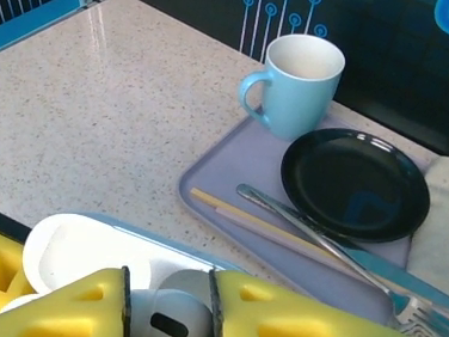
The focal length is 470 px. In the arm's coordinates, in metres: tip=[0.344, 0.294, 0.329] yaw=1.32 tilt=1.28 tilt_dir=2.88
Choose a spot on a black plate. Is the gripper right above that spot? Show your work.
Black plate: pixel (355, 182)
Spot straight below the gripper: (172, 295)
Gap right in the image ~ 0.200 m
Gap up in the image ~ 0.275 m
Image right, in the arm's axes = (cos(yaw), sin(yaw)) = (cos(1.32), sin(1.32)) = (0.248, 0.969)
Image up, in the arm's axes = (-sin(yaw), cos(yaw)) = (-0.969, 0.248)
Move = gap right * image right + gap up * image up = 0.200 * (0.248, 0.969) + 0.275 * (-0.969, 0.248) = (-0.217, 0.262) m
Target = tip + move = (0.344, 0.294) + (-0.217, 0.262) = (0.127, 0.556) m
Distance to move = sqrt((-0.217)**2 + 0.262**2) = 0.340 m
Lined up (within 0.02 m)? 0.340 >= 0.02, so no
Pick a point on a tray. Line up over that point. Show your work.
Tray: pixel (223, 177)
Spot straight below the gripper: (172, 295)
Gap right in the image ~ 0.062 m
Gap up in the image ~ 0.293 m
Image right, in the arm's axes = (cos(yaw), sin(yaw)) = (cos(1.32), sin(1.32)) = (0.248, 0.969)
Image up, in the arm's axes = (-sin(yaw), cos(yaw)) = (-0.969, 0.248)
Move = gap right * image right + gap up * image up = 0.062 * (0.248, 0.969) + 0.293 * (-0.969, 0.248) = (-0.269, 0.133) m
Target = tip + move = (0.344, 0.294) + (-0.269, 0.133) = (0.075, 0.427) m
Distance to move = sqrt((-0.269)**2 + 0.133**2) = 0.300 m
Lined up before the move (within 0.02 m)? 0.300 >= 0.02, so no
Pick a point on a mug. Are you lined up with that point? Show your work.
Mug: pixel (295, 86)
Spot straight below the gripper: (172, 295)
Gap right in the image ~ 0.133 m
Gap up in the image ~ 0.335 m
Image right, in the arm's axes = (cos(yaw), sin(yaw)) = (cos(1.32), sin(1.32)) = (0.248, 0.969)
Image up, in the arm's axes = (-sin(yaw), cos(yaw)) = (-0.969, 0.248)
Move = gap right * image right + gap up * image up = 0.133 * (0.248, 0.969) + 0.335 * (-0.969, 0.248) = (-0.292, 0.212) m
Target = tip + move = (0.344, 0.294) + (-0.292, 0.212) = (0.052, 0.506) m
Distance to move = sqrt((-0.292)**2 + 0.212**2) = 0.361 m
Lined up (within 0.02 m)? 0.361 >= 0.02, so no
